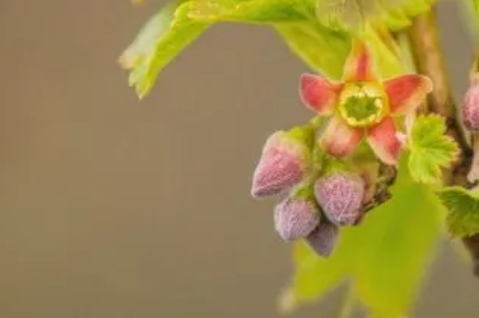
the pink flower @ <363, 106> camera distance (cm): 11.6
range to the purple flower bud @ <281, 164> (cm): 11.5
the pink flower cluster @ <335, 153> ↔ the purple flower bud @ <281, 164> distance (cm): 0.4
the pink flower cluster @ <335, 153> camera range (cm): 11.5
point <338, 99> z distance from camera (cm): 11.7
sensor-to-point <355, 82> distance (cm): 11.7
